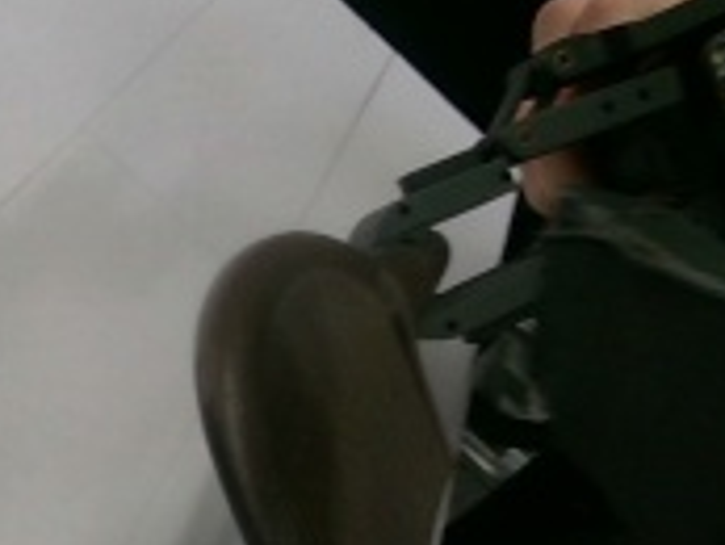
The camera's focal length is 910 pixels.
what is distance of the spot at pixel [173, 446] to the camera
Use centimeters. 27.7 centimeters.
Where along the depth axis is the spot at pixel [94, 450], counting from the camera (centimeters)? 25.5 centimeters.
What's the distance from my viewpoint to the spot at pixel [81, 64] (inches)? 13.5 inches.
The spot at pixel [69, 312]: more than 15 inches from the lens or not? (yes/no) No.
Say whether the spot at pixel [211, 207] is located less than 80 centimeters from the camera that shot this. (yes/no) Yes.
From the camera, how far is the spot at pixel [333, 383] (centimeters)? 11.4 centimeters.
